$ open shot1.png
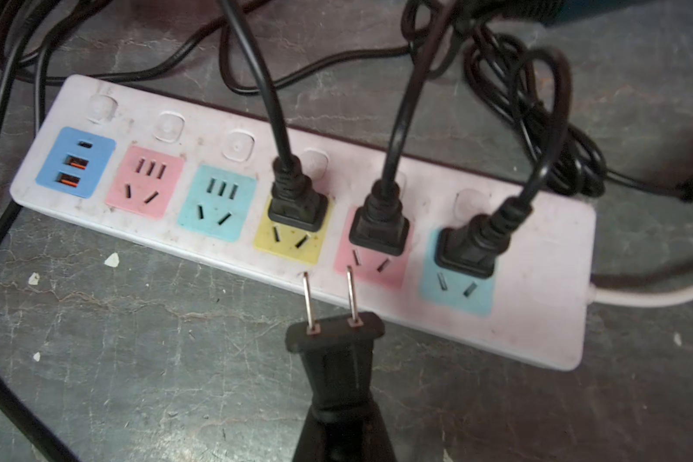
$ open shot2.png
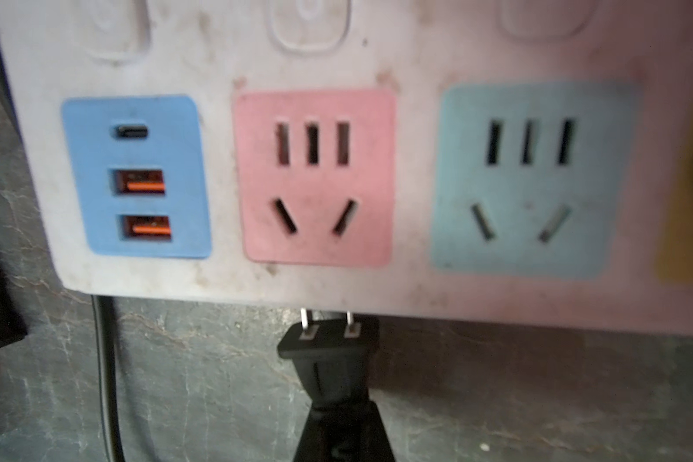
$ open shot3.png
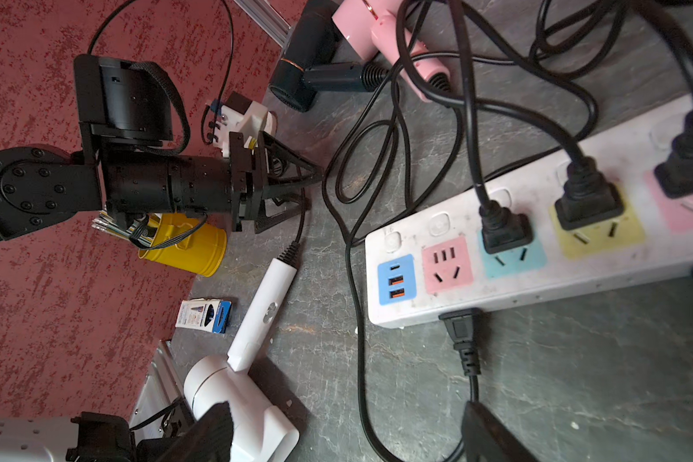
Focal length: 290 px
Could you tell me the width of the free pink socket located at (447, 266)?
Looks like 1.3 in.
